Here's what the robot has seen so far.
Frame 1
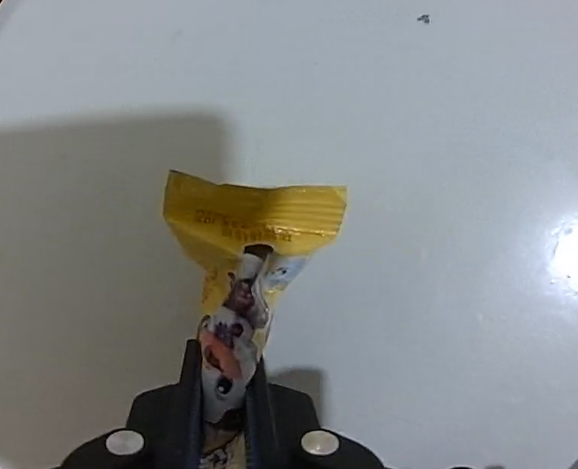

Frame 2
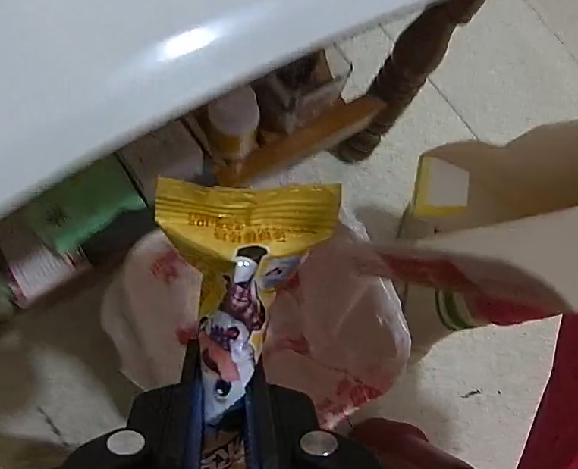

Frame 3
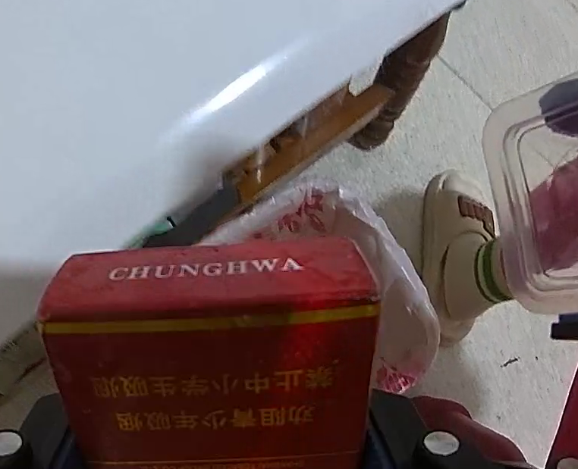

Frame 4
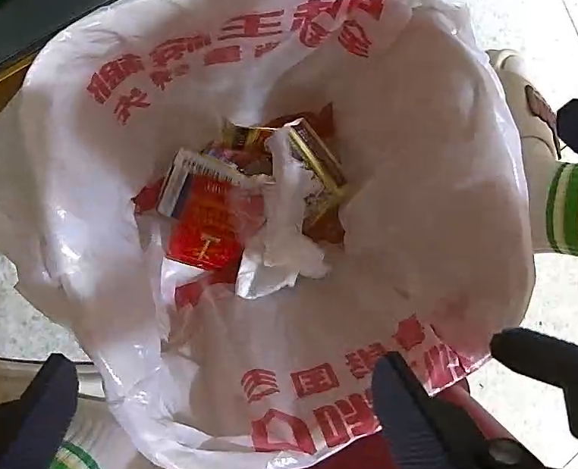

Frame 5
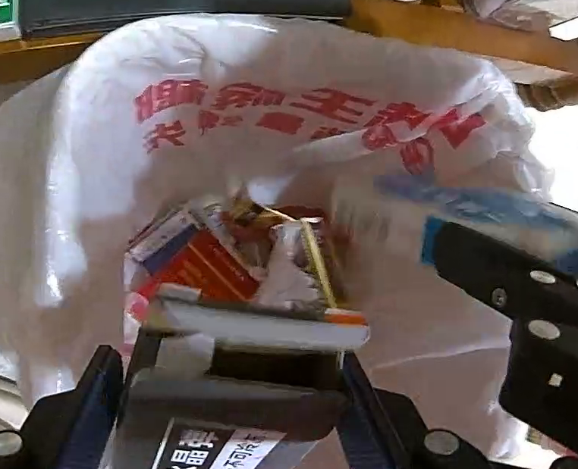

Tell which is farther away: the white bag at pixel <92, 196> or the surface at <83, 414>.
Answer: white bag at pixel <92, 196>
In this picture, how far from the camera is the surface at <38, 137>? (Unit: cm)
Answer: 12.6
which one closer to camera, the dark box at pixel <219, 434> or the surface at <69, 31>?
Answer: dark box at pixel <219, 434>
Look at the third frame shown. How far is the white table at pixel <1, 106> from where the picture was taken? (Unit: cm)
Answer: 13.7
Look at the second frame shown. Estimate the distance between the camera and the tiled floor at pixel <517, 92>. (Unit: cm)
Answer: 84.5
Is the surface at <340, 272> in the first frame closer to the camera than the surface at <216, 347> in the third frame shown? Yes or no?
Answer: no
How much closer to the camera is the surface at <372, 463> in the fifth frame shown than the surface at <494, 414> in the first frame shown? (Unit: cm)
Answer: 4.0
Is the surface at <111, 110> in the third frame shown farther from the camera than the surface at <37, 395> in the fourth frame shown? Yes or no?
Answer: yes
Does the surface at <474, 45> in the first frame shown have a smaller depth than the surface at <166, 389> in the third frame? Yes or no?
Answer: no
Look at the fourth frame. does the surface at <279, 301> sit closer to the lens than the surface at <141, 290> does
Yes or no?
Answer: no
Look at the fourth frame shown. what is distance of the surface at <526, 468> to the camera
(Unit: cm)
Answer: 7.1
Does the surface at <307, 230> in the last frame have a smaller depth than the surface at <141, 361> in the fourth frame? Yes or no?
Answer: no
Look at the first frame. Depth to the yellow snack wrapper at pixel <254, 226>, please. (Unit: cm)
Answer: 9.3
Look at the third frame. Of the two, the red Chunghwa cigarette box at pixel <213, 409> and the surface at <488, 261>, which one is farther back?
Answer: surface at <488, 261>
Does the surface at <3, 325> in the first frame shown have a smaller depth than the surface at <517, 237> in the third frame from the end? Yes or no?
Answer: no
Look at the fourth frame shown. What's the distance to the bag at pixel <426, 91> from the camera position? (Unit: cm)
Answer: 24.6
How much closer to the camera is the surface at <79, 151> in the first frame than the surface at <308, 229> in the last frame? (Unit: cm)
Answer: 19.2
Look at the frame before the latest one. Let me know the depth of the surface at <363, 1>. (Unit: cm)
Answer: 22.9
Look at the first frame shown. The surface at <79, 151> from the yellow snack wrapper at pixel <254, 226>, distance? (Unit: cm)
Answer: 7.6
